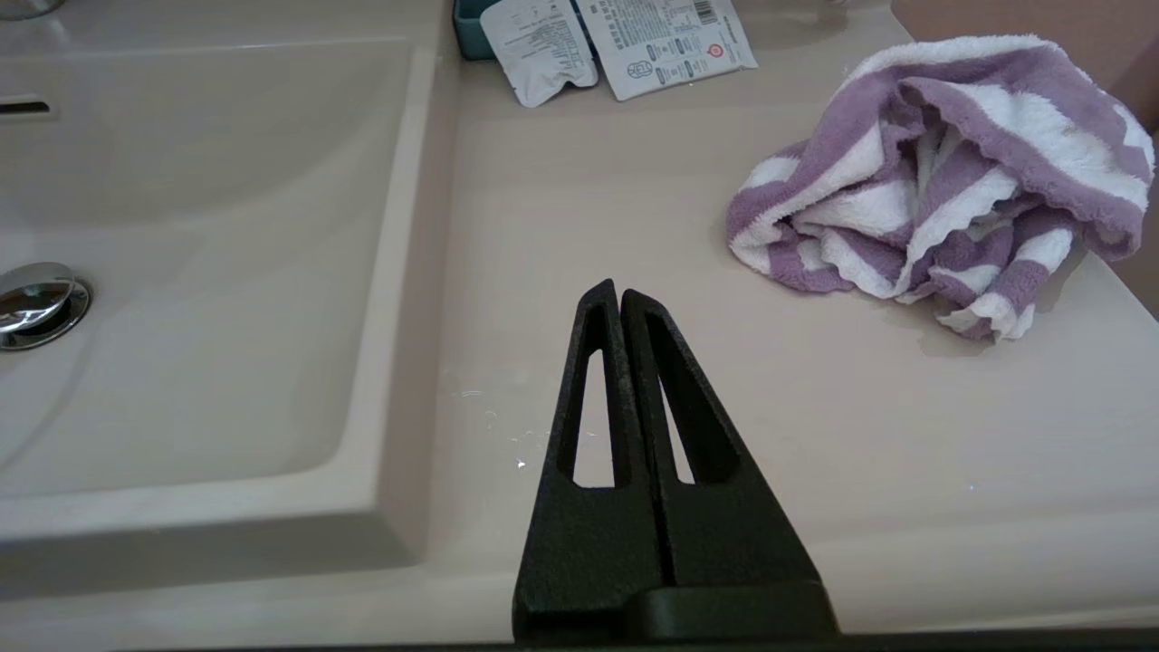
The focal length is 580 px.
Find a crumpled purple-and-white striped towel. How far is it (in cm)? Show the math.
Position in the image: (942, 173)
Edges: (913, 302), (984, 37)
Size in pixels = √((984 − 913)² + (302 − 37)²) = 274 px
True size ≈ 13.3 cm
Depth = focal length × true size / size in pixels = 580 × 13.3 / 274 = 28.2 cm
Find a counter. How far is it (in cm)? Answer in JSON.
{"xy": [634, 226], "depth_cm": 33.2}
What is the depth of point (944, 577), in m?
0.220
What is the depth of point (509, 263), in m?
0.320
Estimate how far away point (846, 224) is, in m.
0.294
